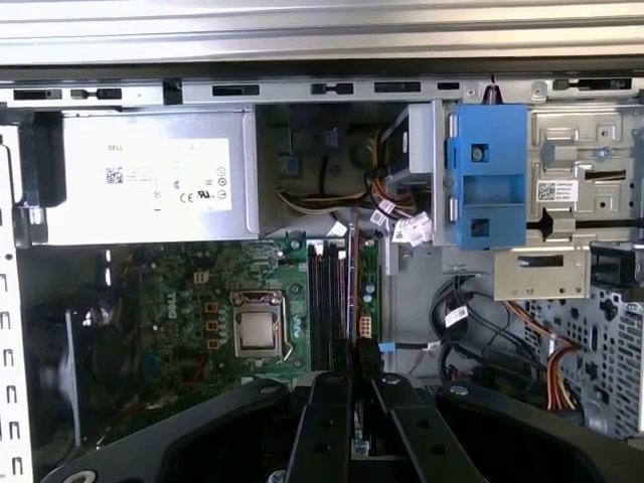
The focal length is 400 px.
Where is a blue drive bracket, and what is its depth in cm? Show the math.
Position in the image: (488, 148)
Edge pixels: (487, 106), (487, 248)
Span in the image = 248 - 106 = 142 px
Physical span ≈ 8.1 cm
Depth = focal length × physical span / span in the image = 400 × 8.1 / 142 = 22.8 cm
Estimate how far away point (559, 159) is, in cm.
23.3
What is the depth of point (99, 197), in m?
0.24
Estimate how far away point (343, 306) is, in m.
0.38
